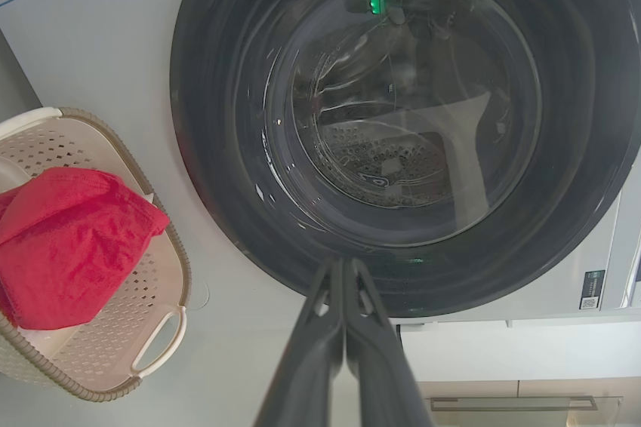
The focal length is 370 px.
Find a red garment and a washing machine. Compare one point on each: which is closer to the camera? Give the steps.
Red garment: pixel (52, 239), depth ≈ 29.3 cm
Washing machine: pixel (442, 109), depth ≈ 43.4 cm
Compare the depths: 29.3 < 43.4
Answer: red garment
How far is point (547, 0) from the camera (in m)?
0.323
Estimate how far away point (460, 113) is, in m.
0.429
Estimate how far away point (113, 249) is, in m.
0.339
